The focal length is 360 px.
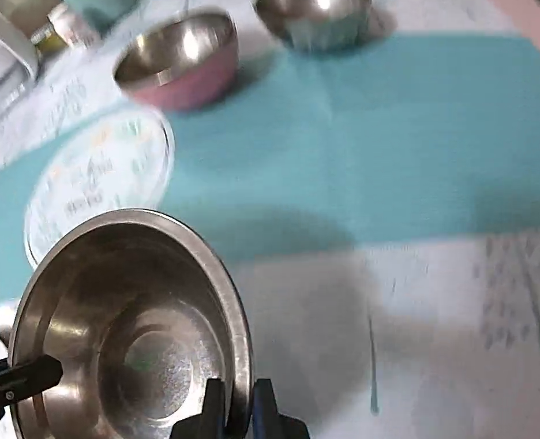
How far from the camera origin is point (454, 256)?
0.663 feet

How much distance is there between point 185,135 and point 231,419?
0.869 feet

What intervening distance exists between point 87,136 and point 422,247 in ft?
1.198

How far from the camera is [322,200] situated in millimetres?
245

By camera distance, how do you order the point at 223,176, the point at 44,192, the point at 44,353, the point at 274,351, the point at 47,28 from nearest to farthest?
the point at 44,353
the point at 274,351
the point at 223,176
the point at 44,192
the point at 47,28

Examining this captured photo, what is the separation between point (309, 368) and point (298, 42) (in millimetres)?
272

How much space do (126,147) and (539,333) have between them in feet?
1.252

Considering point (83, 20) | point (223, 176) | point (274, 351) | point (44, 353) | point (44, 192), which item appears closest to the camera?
point (44, 353)

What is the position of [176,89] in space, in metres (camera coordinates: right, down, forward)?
(-0.073, -0.110, 0.271)

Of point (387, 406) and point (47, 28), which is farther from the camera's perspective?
point (47, 28)

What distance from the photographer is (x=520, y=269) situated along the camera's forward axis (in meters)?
0.186

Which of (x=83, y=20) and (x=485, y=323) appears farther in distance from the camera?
(x=83, y=20)

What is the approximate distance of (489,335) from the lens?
174 millimetres

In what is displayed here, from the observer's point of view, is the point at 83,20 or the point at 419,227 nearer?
the point at 419,227

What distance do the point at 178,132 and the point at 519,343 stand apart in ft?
1.049

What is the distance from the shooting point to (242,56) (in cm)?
35.1

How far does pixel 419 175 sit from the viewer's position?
0.235 metres

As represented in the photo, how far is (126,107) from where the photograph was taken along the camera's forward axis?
0.370 meters

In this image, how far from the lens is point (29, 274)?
30.0 centimetres

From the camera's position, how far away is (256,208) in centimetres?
25.6

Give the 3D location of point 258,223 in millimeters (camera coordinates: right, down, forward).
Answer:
(-8, 3, 249)

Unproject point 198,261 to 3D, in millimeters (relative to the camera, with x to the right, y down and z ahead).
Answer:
(-27, 16, 131)

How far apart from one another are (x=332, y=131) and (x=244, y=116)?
80 millimetres
